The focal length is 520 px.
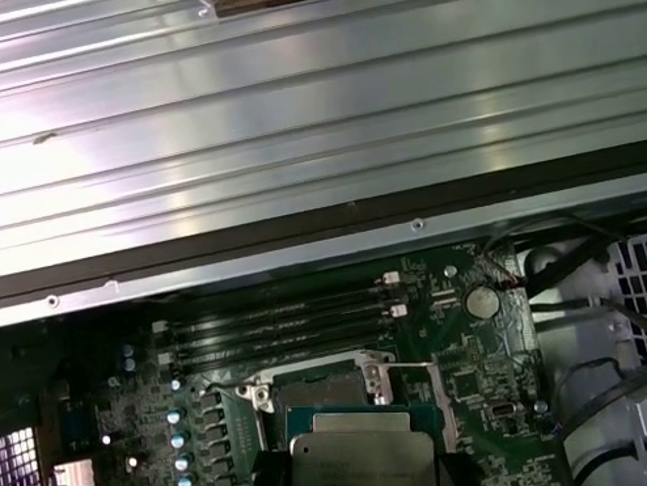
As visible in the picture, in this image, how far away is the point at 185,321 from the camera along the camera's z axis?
0.334m

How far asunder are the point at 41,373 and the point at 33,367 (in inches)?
0.44

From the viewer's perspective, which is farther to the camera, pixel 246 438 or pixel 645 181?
pixel 246 438

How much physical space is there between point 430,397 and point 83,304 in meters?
0.219

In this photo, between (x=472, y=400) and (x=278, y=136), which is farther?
(x=278, y=136)

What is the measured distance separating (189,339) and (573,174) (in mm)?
243

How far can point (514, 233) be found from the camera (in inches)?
13.83

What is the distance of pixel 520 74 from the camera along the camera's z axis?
380 mm

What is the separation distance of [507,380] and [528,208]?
6.77 inches

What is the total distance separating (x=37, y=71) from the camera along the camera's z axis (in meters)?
0.394

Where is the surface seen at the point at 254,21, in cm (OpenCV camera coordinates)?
(-5.2, -16.7, 39.3)

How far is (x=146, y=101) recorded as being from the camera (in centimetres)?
38.9

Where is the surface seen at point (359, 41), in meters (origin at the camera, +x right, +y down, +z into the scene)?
(0.027, -0.150, 0.387)

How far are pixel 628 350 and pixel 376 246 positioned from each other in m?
0.240

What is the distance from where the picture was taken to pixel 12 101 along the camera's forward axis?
39.2 cm

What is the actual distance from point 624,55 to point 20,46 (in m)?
0.453

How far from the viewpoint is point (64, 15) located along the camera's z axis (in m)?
0.399

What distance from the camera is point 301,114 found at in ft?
1.258

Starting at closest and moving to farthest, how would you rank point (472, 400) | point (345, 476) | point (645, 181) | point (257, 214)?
point (345, 476) → point (645, 181) → point (472, 400) → point (257, 214)

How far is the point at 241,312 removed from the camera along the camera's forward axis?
335mm

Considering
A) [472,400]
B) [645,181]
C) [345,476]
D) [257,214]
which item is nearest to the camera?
[345,476]

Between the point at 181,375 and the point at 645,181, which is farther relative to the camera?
the point at 181,375

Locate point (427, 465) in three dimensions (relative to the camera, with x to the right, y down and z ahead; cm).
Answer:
(3.0, 6.4, 14.8)
